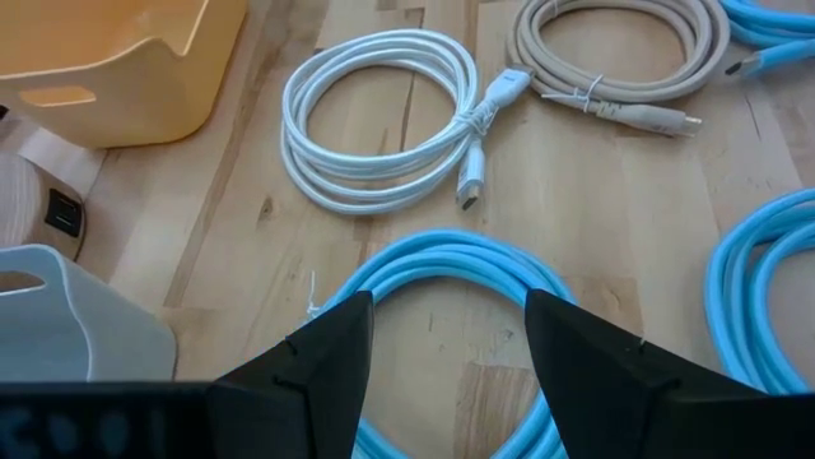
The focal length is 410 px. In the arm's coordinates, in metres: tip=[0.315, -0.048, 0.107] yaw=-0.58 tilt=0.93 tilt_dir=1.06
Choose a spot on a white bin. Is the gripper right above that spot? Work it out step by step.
White bin: pixel (108, 346)
Spot straight below the gripper: (456, 392)
Offset right in the image ≈ -0.146 m
Offset up in the image ≈ 0.012 m
Image right, in the arm's axes = (cos(yaw), sin(yaw)) = (cos(-0.58), sin(-0.58)) = (0.836, -0.548)
Image up, in the arm's axes = (-sin(yaw), cos(yaw)) = (0.548, 0.836)
Move = offset right × image right + offset up × image up = -0.146 × (0.836, -0.548) + 0.012 × (0.548, 0.836) = (-0.115, 0.090) m
Target = tip + move = (0.315, -0.048) + (-0.115, 0.090) = (0.200, 0.042) m
Length of the move = √((-0.115)² + 0.090²) = 0.146 m
Lined up (within 0.02 m)? 0.146 ≥ 0.02, so no
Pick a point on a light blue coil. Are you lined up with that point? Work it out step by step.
Light blue coil: pixel (439, 253)
Spot straight below the gripper: (456, 392)
Offset right in the image ≈ -0.003 m
Offset up in the image ≈ 0.064 m
Image right, in the arm's axes = (cos(yaw), sin(yaw)) = (cos(-0.58), sin(-0.58)) = (0.836, -0.548)
Image up, in the arm's axes = (-sin(yaw), cos(yaw)) = (0.548, 0.836)
Move = offset right × image right + offset up × image up = -0.003 × (0.836, -0.548) + 0.064 × (0.548, 0.836) = (0.033, 0.055) m
Target = tip + move = (0.315, -0.048) + (0.033, 0.055) = (0.348, 0.007) m
Length of the move = √(0.033² + 0.055²) = 0.064 m
Lined up (within 0.02 m)? 0.064 ≥ 0.02, so no
